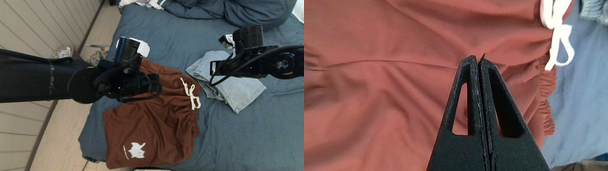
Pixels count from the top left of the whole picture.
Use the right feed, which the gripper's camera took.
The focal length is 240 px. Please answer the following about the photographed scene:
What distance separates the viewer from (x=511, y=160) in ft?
0.250

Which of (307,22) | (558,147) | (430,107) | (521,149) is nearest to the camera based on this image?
(521,149)

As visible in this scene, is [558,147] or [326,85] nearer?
[326,85]

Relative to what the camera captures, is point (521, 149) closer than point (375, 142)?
Yes

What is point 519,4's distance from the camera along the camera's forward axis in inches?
11.26

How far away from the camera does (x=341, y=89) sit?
244mm

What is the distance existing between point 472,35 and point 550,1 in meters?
0.107

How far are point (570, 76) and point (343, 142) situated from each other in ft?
1.148

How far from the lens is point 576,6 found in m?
0.353

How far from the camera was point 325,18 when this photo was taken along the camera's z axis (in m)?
0.225

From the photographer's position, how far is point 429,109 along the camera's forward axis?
0.999 feet

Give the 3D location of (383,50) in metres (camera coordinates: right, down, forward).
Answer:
(-0.079, -0.038, 0.257)

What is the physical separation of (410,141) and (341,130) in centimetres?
8.7

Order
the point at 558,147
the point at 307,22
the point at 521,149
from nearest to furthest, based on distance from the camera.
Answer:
the point at 521,149, the point at 307,22, the point at 558,147

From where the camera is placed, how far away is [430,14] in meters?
0.271

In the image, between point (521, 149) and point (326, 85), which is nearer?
point (521, 149)

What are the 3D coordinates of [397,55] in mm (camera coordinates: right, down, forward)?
(-66, -35, 264)

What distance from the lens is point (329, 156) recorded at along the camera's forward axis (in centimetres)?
25.4

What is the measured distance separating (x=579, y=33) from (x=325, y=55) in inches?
14.20

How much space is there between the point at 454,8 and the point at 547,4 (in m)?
0.114

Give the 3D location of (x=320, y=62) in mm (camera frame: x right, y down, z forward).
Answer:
(-135, -23, 233)

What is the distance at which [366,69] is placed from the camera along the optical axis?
10.04 inches

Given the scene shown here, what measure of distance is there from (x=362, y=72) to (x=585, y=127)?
1.361ft
